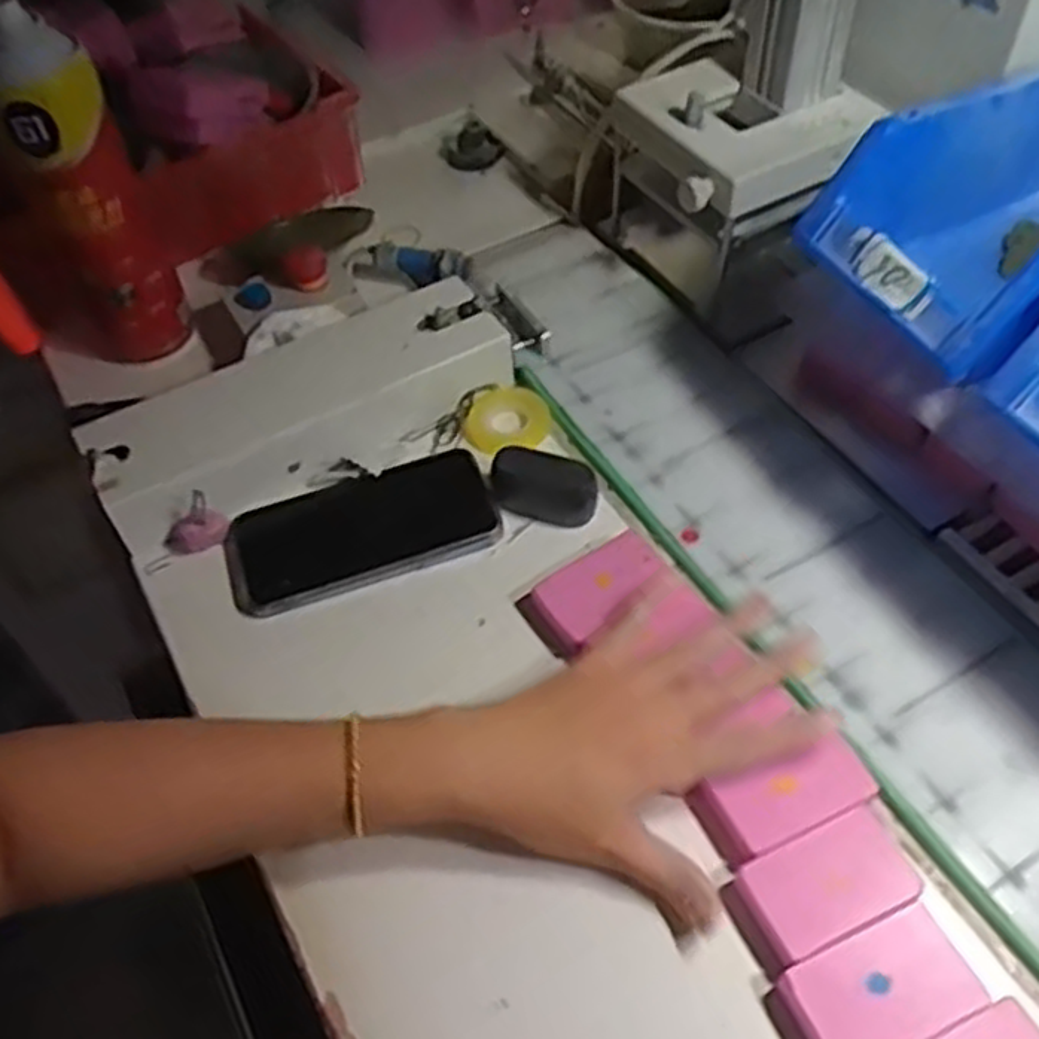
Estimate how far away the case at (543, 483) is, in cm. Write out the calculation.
Edges: (489, 474), (597, 501)
Actual span: about 6.4 cm
Span in the image = sqrt((597 - 489)^2 + (501 - 474)^2) = 111 px
Focal length: about 980 px
Distance from the camera = focal length * actual span / span in the image = 980 * 6.4 / 111 = 56.5 cm
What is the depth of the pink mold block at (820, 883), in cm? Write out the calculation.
Edges: (740, 933), (898, 844)
Actual span: about 7.8 cm
Span in the image = sqrt((898 - 740)^2 + (933 - 844)^2) = 181 px
Distance from the camera = focal length * actual span / span in the image = 980 * 7.8 / 181 = 42.2 cm
